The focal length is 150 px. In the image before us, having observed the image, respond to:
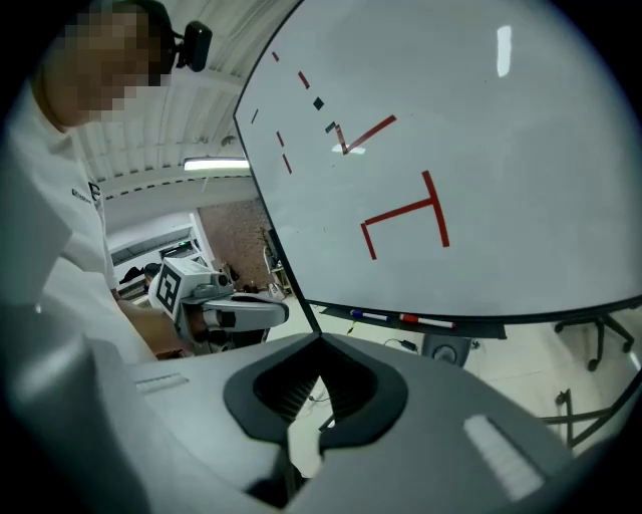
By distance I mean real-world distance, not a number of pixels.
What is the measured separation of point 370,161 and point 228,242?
520.6 centimetres

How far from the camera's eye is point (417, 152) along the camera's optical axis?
17.9cm

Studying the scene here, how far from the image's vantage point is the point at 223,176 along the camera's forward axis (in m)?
2.452

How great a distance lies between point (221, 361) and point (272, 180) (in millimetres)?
511

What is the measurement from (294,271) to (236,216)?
13.521ft

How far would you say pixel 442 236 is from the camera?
202 mm

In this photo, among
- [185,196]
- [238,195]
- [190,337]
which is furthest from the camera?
[238,195]

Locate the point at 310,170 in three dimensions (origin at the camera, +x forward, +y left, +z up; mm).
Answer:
(335, 26, 206)

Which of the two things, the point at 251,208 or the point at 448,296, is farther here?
the point at 251,208

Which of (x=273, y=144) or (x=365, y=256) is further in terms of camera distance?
(x=273, y=144)

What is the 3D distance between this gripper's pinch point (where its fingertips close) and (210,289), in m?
0.163

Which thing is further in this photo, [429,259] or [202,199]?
[202,199]

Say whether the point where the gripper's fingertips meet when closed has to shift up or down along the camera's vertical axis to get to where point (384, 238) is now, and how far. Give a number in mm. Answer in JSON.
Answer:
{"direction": "up", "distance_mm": 87}

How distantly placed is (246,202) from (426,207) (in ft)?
13.256

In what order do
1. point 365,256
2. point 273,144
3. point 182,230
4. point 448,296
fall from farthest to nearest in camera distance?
1. point 182,230
2. point 273,144
3. point 365,256
4. point 448,296

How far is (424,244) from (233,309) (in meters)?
0.297

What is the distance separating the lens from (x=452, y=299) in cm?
21.7

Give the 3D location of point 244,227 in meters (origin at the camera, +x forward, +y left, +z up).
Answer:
(3.757, 2.049, 0.764)

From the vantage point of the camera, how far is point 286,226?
496 millimetres

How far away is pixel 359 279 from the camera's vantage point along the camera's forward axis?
1.183 ft

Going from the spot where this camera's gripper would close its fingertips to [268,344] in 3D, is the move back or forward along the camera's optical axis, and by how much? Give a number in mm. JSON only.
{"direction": "back", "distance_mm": 24}

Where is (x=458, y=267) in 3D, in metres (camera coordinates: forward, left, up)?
(0.197, -0.225, -0.019)

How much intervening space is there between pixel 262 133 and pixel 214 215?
548.2 centimetres

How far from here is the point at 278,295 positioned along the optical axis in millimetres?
3156

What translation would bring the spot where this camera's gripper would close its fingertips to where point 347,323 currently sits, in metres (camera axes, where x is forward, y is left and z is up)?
(1.613, -0.325, -0.762)

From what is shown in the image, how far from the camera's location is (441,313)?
0.238 m

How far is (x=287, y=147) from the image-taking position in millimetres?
354
